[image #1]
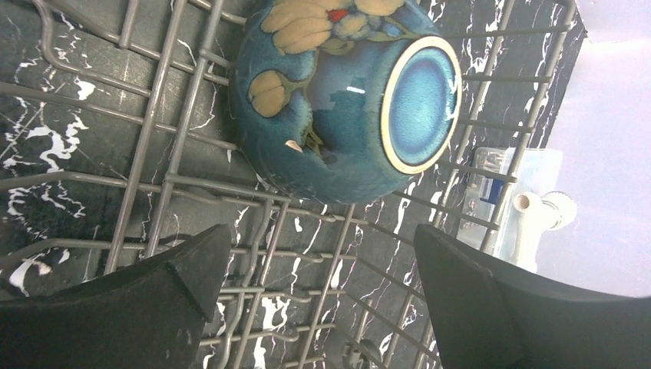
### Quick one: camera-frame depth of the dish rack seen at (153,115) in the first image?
14.8 centimetres

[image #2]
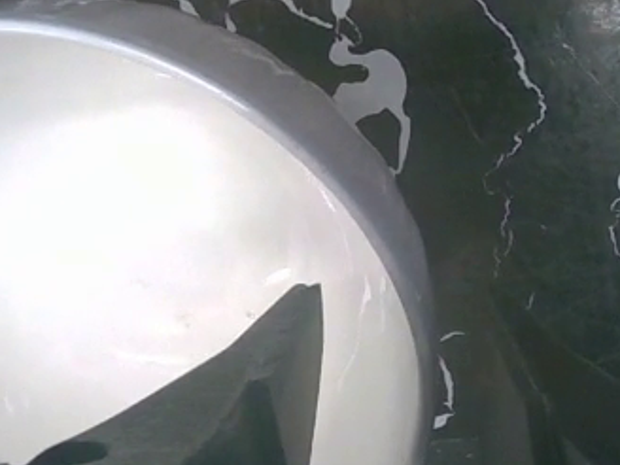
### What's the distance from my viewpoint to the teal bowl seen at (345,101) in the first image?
13.2 centimetres

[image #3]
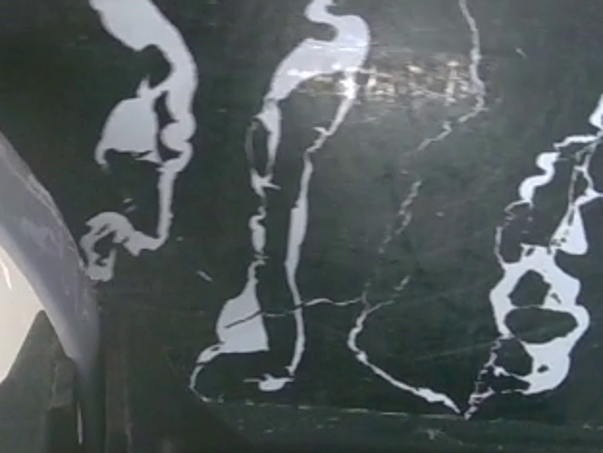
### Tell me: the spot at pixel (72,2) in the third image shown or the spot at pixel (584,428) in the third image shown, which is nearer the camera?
The spot at pixel (72,2) in the third image shown

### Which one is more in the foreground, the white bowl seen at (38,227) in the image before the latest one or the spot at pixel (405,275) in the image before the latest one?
The spot at pixel (405,275) in the image before the latest one

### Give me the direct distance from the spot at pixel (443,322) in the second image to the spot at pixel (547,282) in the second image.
2.8 centimetres

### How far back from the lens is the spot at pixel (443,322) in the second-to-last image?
20.1 centimetres

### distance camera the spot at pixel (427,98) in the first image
14.5 centimetres

